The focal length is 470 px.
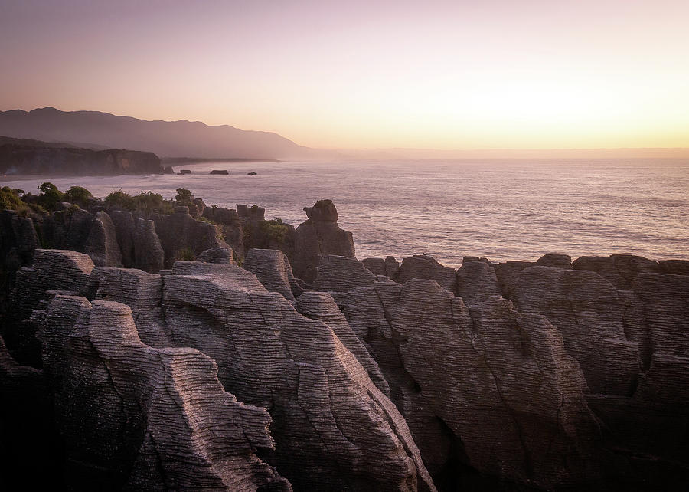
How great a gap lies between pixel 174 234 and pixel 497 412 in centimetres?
2468

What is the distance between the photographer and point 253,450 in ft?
37.7

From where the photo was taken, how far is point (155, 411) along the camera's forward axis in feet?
35.3

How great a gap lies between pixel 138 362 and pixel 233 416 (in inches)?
102

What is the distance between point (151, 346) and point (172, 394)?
6.82ft

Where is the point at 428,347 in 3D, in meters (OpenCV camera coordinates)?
(2.92, 3.53, 16.50)

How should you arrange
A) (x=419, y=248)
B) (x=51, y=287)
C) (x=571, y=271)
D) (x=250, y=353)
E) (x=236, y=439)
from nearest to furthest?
(x=236, y=439) → (x=250, y=353) → (x=51, y=287) → (x=571, y=271) → (x=419, y=248)

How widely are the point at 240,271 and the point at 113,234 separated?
52.3ft

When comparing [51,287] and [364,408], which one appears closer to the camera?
[364,408]

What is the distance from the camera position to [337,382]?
43.1 ft

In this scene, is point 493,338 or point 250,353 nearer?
point 250,353

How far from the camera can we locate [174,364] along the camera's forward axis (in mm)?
11023

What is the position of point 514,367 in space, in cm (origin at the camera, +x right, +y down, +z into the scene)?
(570, 406, 1588)

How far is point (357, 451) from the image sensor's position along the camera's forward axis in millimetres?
12727

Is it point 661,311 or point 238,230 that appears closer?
point 661,311

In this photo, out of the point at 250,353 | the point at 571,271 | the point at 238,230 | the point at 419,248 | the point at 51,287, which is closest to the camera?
the point at 250,353

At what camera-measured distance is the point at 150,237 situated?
2839cm

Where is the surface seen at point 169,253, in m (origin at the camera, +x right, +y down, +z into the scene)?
(-11.88, 0.49, 32.22)

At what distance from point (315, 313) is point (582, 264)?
46.9 ft

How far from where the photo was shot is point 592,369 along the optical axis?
17.7 m

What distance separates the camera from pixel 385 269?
27125mm

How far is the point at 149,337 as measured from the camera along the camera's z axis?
43.8 ft

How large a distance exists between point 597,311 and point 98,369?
56.7 ft
